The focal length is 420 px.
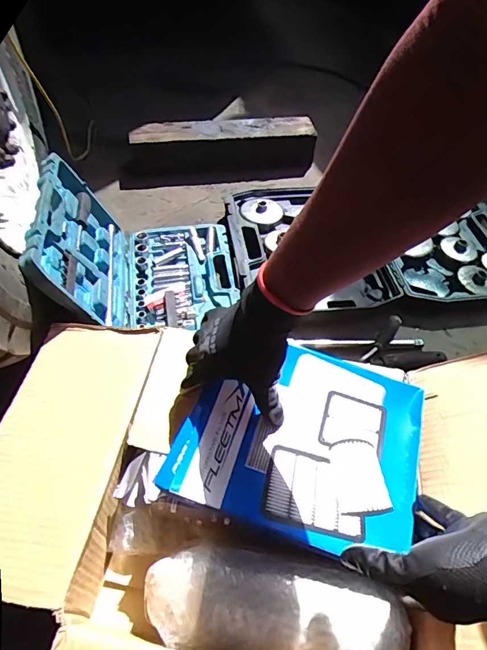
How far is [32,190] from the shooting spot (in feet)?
2.288

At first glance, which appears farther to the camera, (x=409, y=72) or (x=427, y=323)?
(x=427, y=323)

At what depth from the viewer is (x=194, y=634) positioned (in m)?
0.373

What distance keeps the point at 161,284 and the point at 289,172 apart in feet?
1.713

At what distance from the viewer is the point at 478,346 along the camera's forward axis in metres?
0.724

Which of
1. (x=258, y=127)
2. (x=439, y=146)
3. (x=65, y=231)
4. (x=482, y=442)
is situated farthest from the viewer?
(x=258, y=127)

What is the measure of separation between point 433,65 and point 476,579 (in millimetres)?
312

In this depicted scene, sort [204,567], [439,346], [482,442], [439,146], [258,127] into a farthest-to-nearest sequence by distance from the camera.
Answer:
[258,127], [439,346], [482,442], [204,567], [439,146]

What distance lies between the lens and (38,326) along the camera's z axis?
0.568 m

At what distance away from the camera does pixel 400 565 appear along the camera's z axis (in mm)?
308

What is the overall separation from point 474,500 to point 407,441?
3.19 inches

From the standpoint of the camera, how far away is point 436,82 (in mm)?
231

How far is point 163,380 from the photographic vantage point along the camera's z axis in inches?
20.44

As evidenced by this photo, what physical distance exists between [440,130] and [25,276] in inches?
19.35

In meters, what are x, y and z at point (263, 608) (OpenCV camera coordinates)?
(0.018, 0.257, 0.378)

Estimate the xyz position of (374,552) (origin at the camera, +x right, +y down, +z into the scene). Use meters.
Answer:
(0.105, 0.183, 0.335)

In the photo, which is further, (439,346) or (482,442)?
(439,346)

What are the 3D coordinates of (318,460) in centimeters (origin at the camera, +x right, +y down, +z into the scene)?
(7.9, 14.2, 43.8)

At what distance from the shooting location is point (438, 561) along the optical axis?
0.943ft

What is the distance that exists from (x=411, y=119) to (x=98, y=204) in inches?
25.10

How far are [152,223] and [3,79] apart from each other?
365mm

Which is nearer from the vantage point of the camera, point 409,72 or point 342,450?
point 409,72

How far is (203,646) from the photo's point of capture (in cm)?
37.2
